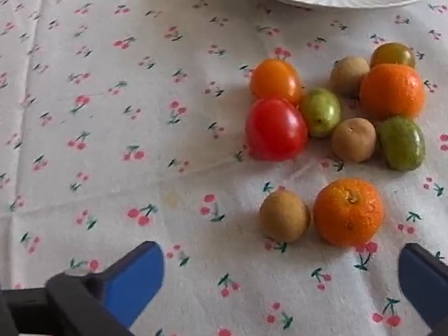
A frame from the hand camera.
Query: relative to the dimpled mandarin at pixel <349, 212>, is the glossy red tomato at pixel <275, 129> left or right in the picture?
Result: Left.
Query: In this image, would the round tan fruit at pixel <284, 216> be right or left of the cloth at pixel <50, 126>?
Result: Right.
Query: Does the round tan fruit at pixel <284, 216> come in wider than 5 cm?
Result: No.
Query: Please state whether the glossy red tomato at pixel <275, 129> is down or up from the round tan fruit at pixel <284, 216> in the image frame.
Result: Up.
